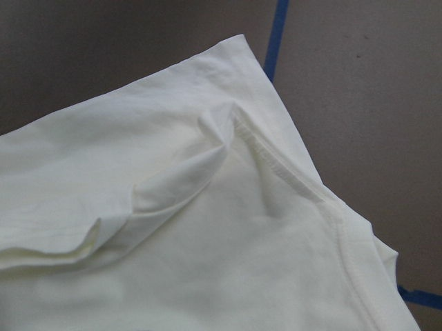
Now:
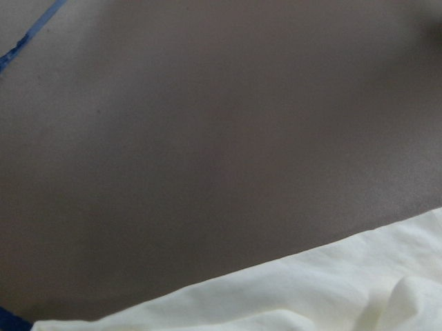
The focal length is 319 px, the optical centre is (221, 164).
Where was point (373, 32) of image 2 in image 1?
out of view
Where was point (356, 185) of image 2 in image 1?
[167, 32]
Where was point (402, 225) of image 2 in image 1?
[199, 57]
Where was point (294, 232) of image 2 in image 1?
[117, 74]
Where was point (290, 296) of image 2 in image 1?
[111, 116]
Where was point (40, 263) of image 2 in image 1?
out of view
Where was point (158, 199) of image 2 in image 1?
[5, 64]
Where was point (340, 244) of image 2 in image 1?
[151, 76]
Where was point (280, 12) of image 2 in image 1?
out of view
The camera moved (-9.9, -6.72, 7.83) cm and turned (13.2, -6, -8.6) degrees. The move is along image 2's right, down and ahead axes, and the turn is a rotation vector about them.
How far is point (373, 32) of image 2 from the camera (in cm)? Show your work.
In image 1: out of view, so can't triangulate
Depth ≈ 28.8 cm
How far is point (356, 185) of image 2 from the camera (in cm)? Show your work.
In image 1: (167, 32)
Lens distortion: small
With the camera's turn undone = (167, 32) rotated by (-13.2, 6, 8.6) degrees = (217, 109)
Parallax in x = 217 - 356 = -139 px
Pixels from centre = 217 - 221 = -4 px
Depth = (focal length · move right - pixels from centre · move ahead) / parallax = (319 · (-9.9) - (-4) · 7.83) / (-139) = (-3158.1 - (-31.32)) / (-139) = -3126.78 / (-139) = 22.5 cm
